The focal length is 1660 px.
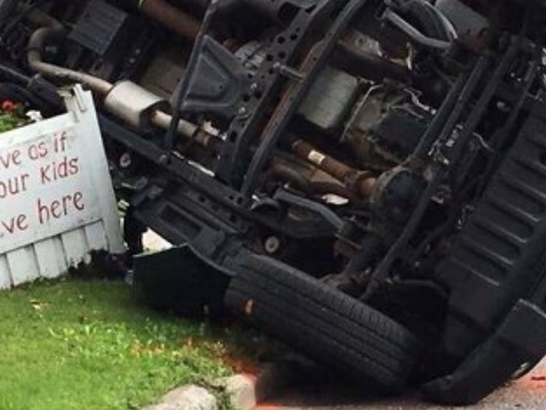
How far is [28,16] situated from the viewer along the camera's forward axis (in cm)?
912

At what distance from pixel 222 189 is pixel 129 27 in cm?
140

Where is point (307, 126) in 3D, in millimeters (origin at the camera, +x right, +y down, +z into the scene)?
(166, -372, 7895)

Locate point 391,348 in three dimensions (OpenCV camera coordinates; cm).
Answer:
(50, 61, 702)

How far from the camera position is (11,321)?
297 inches

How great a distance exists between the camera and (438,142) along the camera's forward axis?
717 cm

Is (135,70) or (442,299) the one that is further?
(135,70)

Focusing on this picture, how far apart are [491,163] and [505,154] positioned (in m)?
0.08

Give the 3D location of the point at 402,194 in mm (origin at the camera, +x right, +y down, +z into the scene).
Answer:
(556, -45, 7153)

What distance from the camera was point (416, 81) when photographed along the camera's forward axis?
766 cm

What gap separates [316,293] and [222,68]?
1564mm

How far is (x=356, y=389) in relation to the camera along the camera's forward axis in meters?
7.51

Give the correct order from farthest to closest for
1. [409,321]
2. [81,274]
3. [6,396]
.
[81,274] > [409,321] > [6,396]

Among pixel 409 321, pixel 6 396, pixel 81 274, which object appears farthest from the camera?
pixel 81 274

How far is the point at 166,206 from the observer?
26.9 ft

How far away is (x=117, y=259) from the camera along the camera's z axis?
8.79 metres

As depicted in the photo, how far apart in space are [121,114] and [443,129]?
6.62 ft

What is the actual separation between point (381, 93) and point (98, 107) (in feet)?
5.60

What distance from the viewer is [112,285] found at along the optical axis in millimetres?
8552

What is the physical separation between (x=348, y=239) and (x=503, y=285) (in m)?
0.82

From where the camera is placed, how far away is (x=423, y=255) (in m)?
7.28

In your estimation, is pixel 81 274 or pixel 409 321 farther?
pixel 81 274

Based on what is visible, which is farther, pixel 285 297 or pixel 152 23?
pixel 152 23
